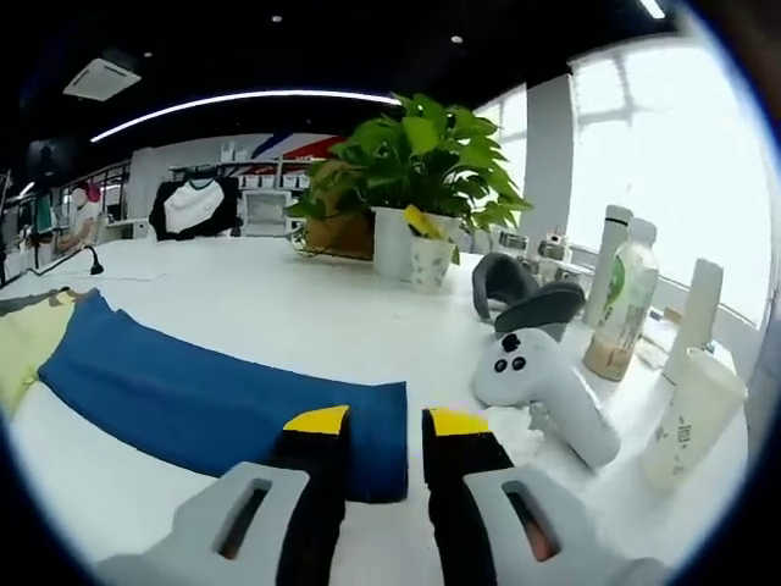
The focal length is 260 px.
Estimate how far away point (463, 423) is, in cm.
9.1
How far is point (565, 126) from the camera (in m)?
1.463
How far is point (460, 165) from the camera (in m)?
0.367
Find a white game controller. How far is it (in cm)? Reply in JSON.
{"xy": [525, 369], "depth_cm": 14.6}
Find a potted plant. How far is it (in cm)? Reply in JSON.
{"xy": [435, 159], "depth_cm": 37.7}
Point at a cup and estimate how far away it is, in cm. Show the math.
Position in the image: (432, 255)
Edges: (411, 263), (447, 268)
Apparent size = √((447 - 411)² + (268 - 263)²) = 36 px
Physical size ≈ 5.9 cm
Depth = focal length × physical size / apparent size = 260 × 5.9 / 36 = 42.6 cm
